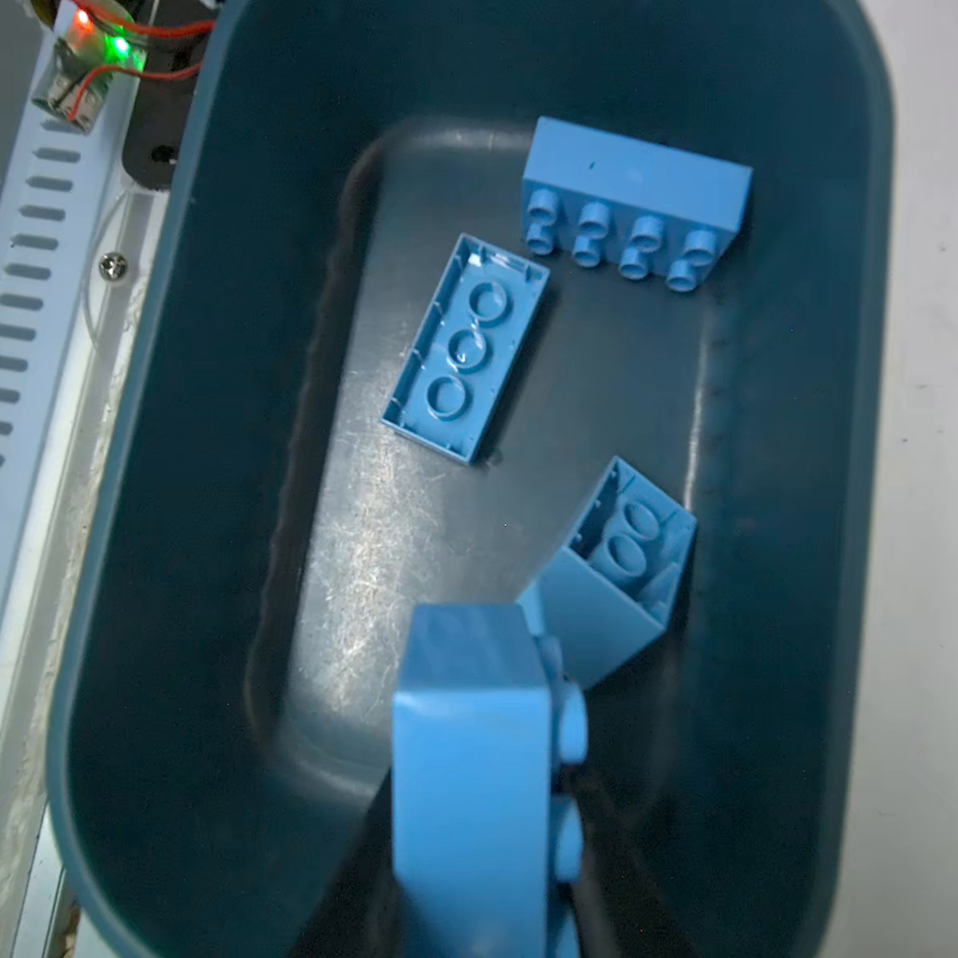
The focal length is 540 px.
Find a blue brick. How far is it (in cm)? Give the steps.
Position in the image: (636, 204)
Edges: (524, 182), (735, 234)
Apparent size = √((735 - 524)² + (234 - 182)²) = 217 px
Actual size ≈ 6.3 cm
Depth = focal length · actual size / apparent size = 540 · 6.3 / 217 = 15.7 cm
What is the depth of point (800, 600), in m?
0.12
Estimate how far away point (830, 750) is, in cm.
10.7
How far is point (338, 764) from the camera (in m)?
0.17
